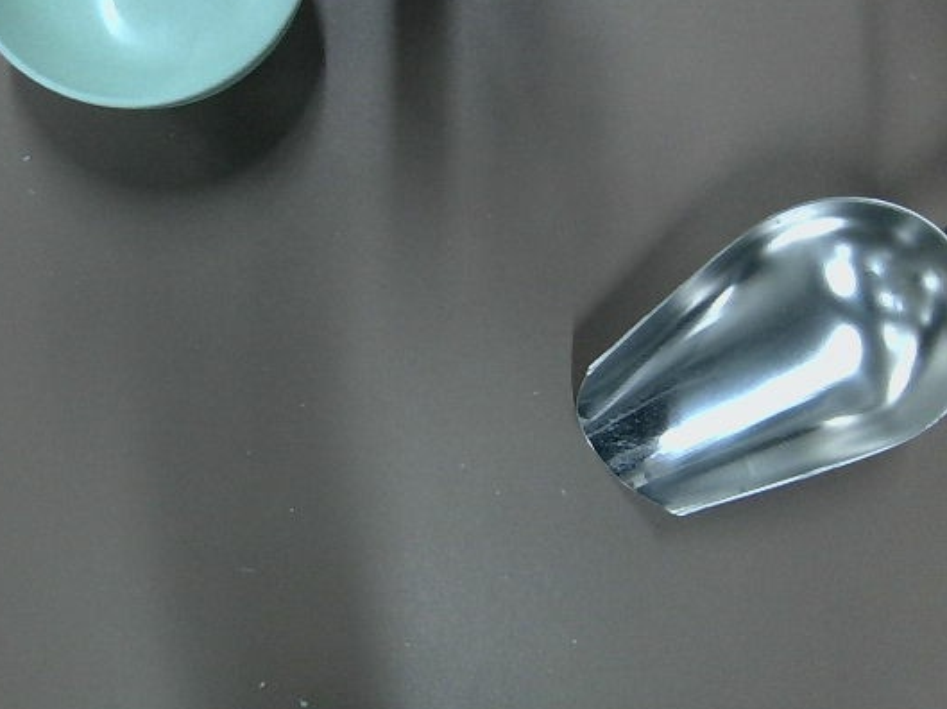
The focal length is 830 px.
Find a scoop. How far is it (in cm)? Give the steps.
Pixel: (795, 360)
Opposite edges: (734, 242), (812, 475)
Apparent size = sqrt((812 - 734)^2 + (475 - 242)^2) = 246 px
Physical size: about 9.7 cm
Distance = focal length * physical size / apparent size = 830 * 9.7 / 246 = 32.7 cm
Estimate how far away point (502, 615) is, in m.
0.349
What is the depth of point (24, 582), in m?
0.355
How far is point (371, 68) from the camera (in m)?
0.348
